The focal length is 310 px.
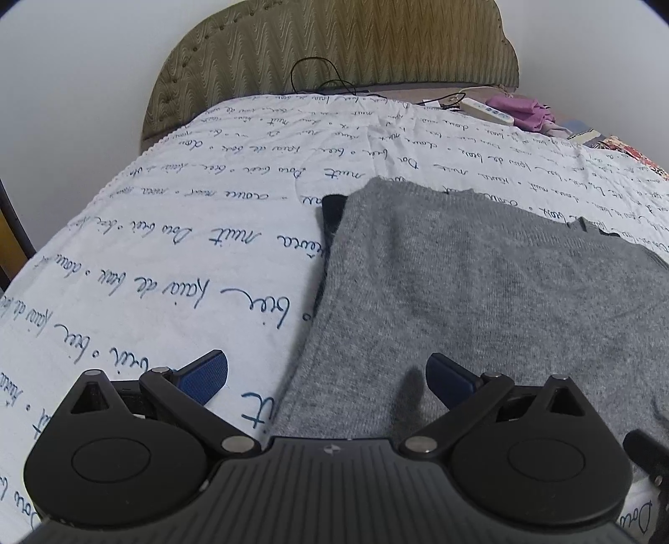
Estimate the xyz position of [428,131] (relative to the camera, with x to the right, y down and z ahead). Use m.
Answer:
(0.165, -0.248, 0.460)

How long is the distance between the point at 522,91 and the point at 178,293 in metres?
2.368

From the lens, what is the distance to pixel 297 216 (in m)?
0.276

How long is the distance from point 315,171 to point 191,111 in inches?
22.27

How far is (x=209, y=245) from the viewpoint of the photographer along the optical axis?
24.6 centimetres

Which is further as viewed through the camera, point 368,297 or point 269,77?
point 269,77

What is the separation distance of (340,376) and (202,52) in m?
0.825

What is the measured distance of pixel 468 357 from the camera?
166 millimetres

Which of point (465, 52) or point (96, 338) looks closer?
point (96, 338)

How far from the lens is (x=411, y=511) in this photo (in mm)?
43

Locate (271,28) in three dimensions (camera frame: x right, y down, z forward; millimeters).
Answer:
(-159, -689, 636)

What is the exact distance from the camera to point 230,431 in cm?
6.6

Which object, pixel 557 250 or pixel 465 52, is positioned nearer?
pixel 557 250

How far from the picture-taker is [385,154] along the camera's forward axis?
37.8 centimetres

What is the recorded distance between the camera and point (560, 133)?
26.55 inches

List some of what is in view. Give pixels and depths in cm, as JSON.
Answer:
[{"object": "dark blue strip", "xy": [333, 214], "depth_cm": 24.4}, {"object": "bed", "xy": [167, 251], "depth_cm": 23.9}]

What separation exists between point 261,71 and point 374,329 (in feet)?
2.738

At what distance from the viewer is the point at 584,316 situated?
0.170 m
